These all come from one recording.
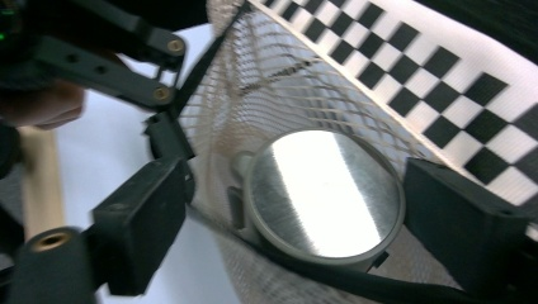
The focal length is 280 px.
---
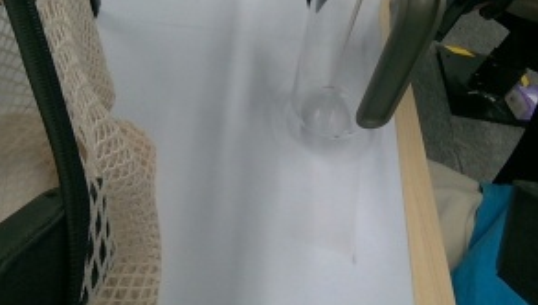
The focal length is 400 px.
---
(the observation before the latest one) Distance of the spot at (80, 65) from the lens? 10.8 cm
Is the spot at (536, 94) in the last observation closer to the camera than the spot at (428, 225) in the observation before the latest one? No
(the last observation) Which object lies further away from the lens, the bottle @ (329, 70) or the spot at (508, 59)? The spot at (508, 59)
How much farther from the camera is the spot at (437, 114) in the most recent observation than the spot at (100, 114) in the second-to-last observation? 86.0 cm
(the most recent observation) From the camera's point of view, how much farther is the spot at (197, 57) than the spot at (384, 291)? 8.9 cm
